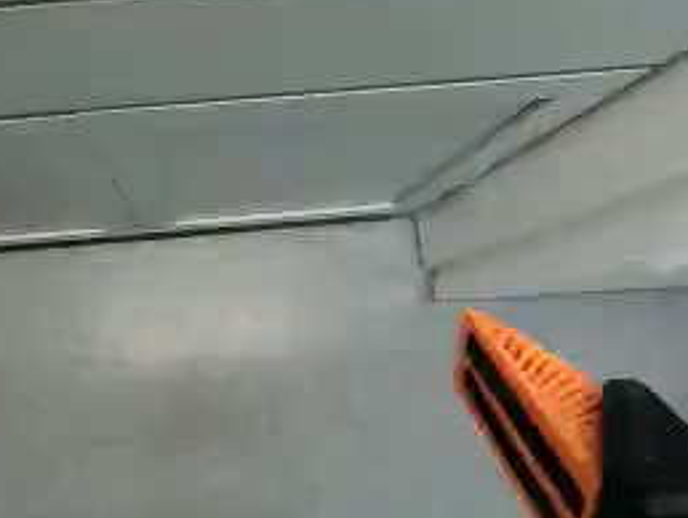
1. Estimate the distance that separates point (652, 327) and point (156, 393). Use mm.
~896 millimetres
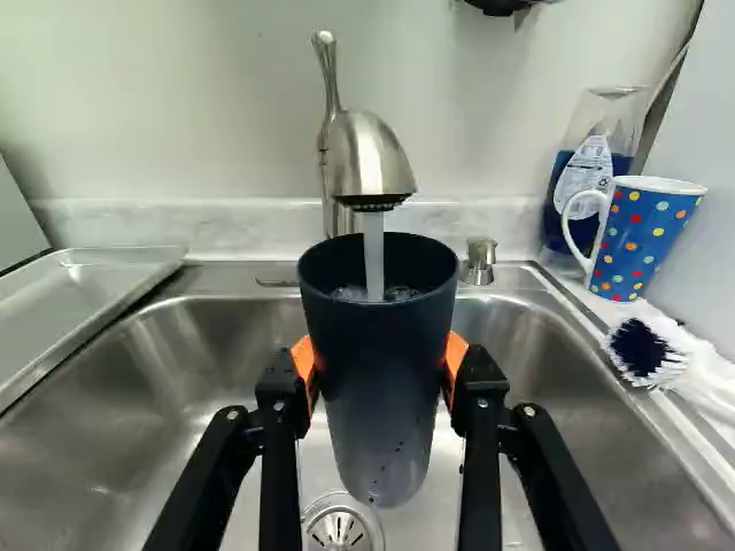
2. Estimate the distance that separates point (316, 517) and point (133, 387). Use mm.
~279 millimetres
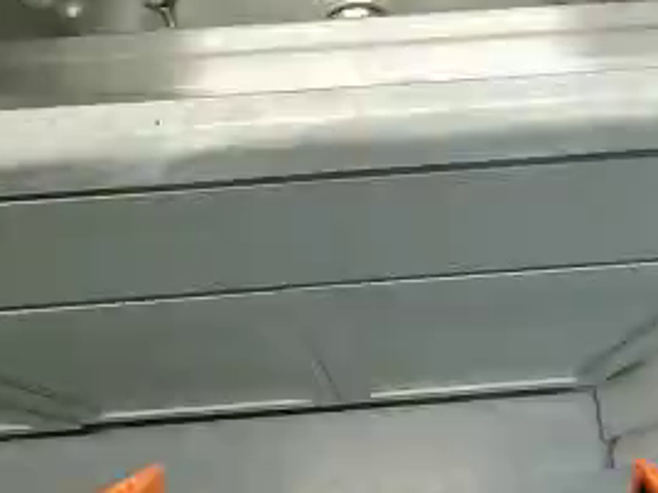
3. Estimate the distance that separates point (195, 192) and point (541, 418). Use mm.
~944 millimetres
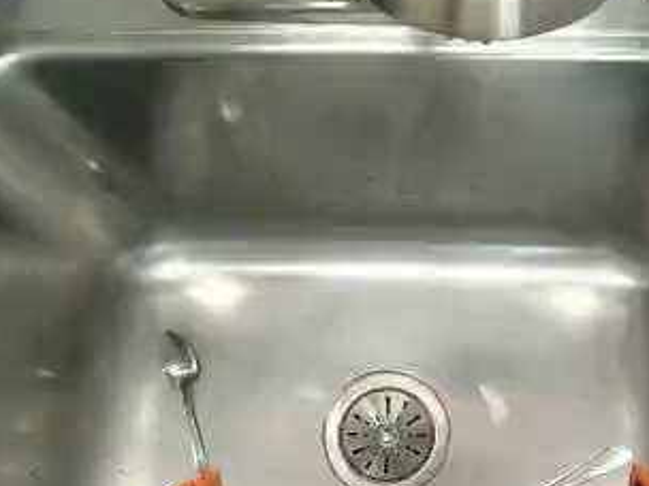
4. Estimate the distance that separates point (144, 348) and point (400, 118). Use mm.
~303 millimetres
